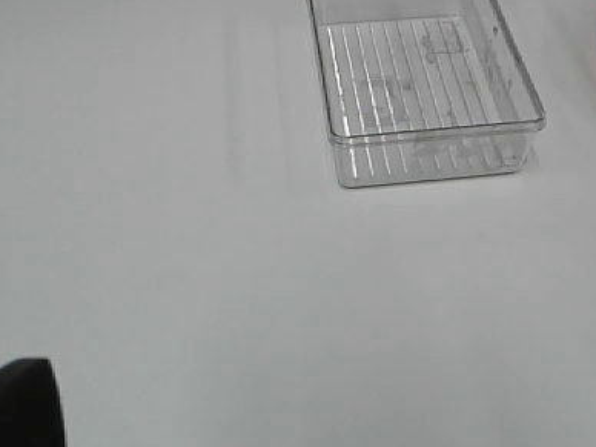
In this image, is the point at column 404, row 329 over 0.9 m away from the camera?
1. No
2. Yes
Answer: 1.
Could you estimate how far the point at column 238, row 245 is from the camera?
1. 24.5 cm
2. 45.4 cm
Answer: 2.
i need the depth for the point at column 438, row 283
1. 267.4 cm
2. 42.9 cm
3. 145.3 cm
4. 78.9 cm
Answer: 2.
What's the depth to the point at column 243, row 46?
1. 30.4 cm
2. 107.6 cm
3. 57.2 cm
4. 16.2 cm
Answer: 3.
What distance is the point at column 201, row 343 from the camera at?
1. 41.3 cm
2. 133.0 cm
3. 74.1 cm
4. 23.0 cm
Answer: 1.
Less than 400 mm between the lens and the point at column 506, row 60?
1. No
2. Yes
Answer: 1.
